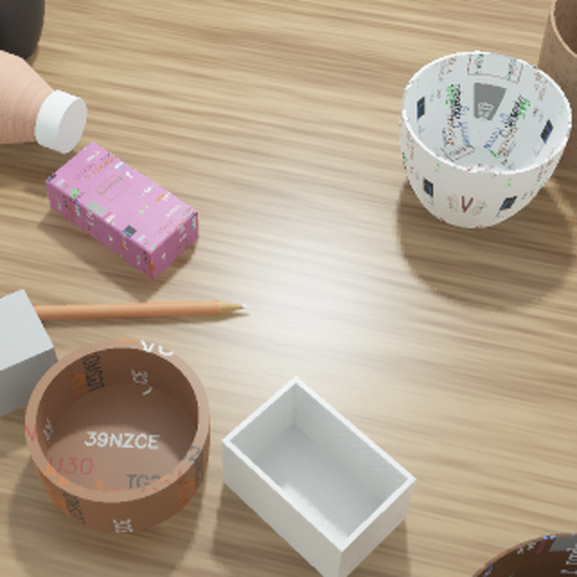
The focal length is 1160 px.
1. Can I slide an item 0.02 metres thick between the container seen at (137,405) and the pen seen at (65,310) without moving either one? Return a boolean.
True
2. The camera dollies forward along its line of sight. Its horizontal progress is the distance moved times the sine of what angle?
Approximately 35 degrees
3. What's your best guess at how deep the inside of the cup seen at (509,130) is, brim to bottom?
Approximately 0.05 metres
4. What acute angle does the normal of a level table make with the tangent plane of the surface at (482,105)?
Approximately 14 degrees
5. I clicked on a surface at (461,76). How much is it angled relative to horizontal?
Approximately 85 degrees
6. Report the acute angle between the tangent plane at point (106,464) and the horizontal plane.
Approximately 0 degrees
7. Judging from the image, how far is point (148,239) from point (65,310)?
Approximately 0.05 metres
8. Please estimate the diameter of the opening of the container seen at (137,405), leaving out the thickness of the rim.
Approximately 0.07 metres
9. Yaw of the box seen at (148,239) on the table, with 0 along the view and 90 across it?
Approximately 54 degrees
